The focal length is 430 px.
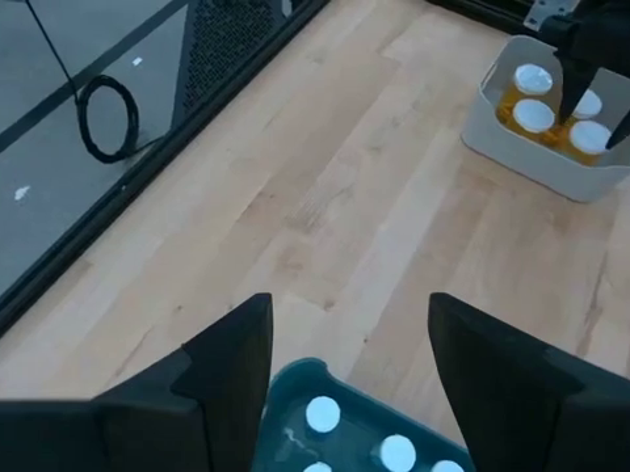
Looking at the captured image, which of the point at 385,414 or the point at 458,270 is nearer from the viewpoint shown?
the point at 385,414

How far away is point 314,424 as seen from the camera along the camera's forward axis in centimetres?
32.2

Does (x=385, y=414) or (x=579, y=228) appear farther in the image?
(x=579, y=228)

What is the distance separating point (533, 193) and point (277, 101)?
1.120ft

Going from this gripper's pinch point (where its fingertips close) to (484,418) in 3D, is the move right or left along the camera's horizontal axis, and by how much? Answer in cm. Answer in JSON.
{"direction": "right", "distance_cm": 2.2}

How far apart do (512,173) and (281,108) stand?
304mm

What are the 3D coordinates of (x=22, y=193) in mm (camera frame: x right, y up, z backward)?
(-986, 144, -1420)

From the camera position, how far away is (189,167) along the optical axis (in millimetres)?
503

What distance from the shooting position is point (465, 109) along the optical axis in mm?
573

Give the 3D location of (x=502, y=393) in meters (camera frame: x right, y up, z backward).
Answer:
(0.032, -0.027, -0.072)

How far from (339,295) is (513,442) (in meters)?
0.371

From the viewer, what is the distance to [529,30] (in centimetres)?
64.2

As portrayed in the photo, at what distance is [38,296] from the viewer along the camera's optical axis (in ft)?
1.362

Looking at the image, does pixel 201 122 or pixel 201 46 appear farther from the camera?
pixel 201 46

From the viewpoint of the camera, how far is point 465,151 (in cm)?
54.0

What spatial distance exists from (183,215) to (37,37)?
1847 mm

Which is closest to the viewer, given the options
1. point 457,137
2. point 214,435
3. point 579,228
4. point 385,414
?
point 214,435

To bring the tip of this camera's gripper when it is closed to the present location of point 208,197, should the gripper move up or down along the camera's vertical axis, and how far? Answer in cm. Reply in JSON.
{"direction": "up", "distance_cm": 6.4}

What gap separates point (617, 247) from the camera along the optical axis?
0.486 m

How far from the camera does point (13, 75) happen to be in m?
1.667

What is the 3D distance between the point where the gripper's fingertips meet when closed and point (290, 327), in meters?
0.320

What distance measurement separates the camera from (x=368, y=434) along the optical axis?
1.214 ft

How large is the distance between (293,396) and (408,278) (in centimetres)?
17.6

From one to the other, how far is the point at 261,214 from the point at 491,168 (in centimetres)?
29.0

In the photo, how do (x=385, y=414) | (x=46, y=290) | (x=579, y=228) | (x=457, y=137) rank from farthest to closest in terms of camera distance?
1. (x=457, y=137)
2. (x=579, y=228)
3. (x=46, y=290)
4. (x=385, y=414)

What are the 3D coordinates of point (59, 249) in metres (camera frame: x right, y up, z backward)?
(-0.259, -0.014, -0.426)

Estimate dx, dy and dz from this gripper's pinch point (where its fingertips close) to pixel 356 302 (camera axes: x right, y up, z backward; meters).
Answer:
(0.032, -0.048, -0.327)
